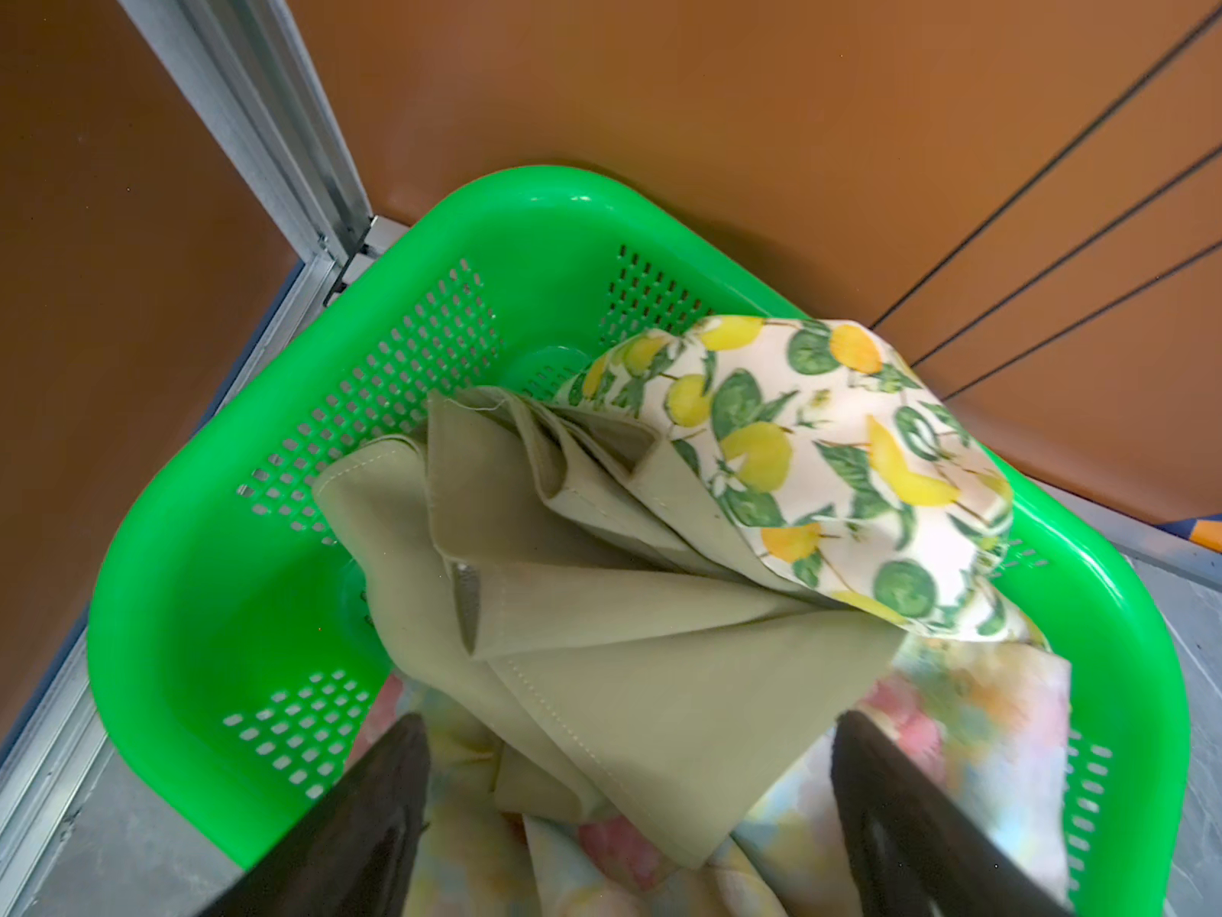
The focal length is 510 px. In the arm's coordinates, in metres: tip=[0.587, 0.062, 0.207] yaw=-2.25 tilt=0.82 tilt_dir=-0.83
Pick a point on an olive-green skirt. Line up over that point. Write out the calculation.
Olive-green skirt: pixel (635, 635)
Spot straight below the gripper: (587, 697)
Gap right in the picture ≈ 0.014 m
Gap up in the picture ≈ 0.019 m
Picture right, in the arm's axes = (cos(yaw), sin(yaw)) = (cos(-2.25), sin(-2.25)) = (-0.628, -0.778)
Picture up, in the arm's axes = (-sin(yaw), cos(yaw)) = (0.778, -0.628)
Move = gap right * picture right + gap up * picture up = 0.014 * (-0.628, -0.778) + 0.019 * (0.778, -0.628) = (0.006, -0.023) m
New position = tip + move = (0.587, 0.062) + (0.006, -0.023) = (0.593, 0.039) m
Length of the move = sqrt(0.006^2 + (-0.023)^2) = 0.024 m
Lined up to begin with (within 0.02 m)? 0.024 >= 0.02, so no
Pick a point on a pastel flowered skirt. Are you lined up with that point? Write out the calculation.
Pastel flowered skirt: pixel (952, 715)
Spot straight below the gripper: (587, 697)
Gap right in the picture ≈ 0.127 m
Gap up in the picture ≈ -0.006 m
Picture right, in the arm's axes = (cos(yaw), sin(yaw)) = (cos(-2.25), sin(-2.25)) = (-0.628, -0.778)
Picture up, in the arm's axes = (-sin(yaw), cos(yaw)) = (0.778, -0.628)
Move = gap right * picture right + gap up * picture up = 0.127 * (-0.628, -0.778) + (-0.006) * (0.778, -0.628) = (-0.084, -0.095) m
New position = tip + move = (0.587, 0.062) + (-0.084, -0.095) = (0.503, -0.033) m
Length of the move = sqrt((-0.084)^2 + (-0.095)^2) = 0.127 m
Lined up (within 0.02 m)? 0.127 >= 0.02, so no
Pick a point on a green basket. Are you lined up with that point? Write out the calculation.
Green basket: pixel (182, 556)
Spot straight below the gripper: (587, 697)
Gap right in the picture ≈ -0.140 m
Gap up in the picture ≈ 0.043 m
Picture right, in the arm's axes = (cos(yaw), sin(yaw)) = (cos(-2.25), sin(-2.25)) = (-0.628, -0.778)
Picture up, in the arm's axes = (-sin(yaw), cos(yaw)) = (0.778, -0.628)
Move = gap right * picture right + gap up * picture up = -0.140 * (-0.628, -0.778) + 0.043 * (0.778, -0.628) = (0.121, 0.082) m
New position = tip + move = (0.587, 0.062) + (0.121, 0.082) = (0.708, 0.144) m
Length of the move = sqrt(0.121^2 + 0.082^2) = 0.146 m
Lined up (within 0.02 m)? 0.146 >= 0.02, so no
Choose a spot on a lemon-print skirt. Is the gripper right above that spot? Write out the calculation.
Lemon-print skirt: pixel (833, 461)
Spot straight below the gripper: (587, 697)
Gap right in the picture ≈ 0.067 m
Gap up in the picture ≈ 0.064 m
Picture right, in the arm's axes = (cos(yaw), sin(yaw)) = (cos(-2.25), sin(-2.25)) = (-0.628, -0.778)
Picture up, in the arm's axes = (-sin(yaw), cos(yaw)) = (0.778, -0.628)
Move = gap right * picture right + gap up * picture up = 0.067 * (-0.628, -0.778) + 0.064 * (0.778, -0.628) = (0.008, -0.092) m
New position = tip + move = (0.587, 0.062) + (0.008, -0.092) = (0.595, -0.030) m
Length of the move = sqrt(0.008^2 + (-0.092)^2) = 0.092 m
Lined up (within 0.02 m)? 0.092 >= 0.02, so no
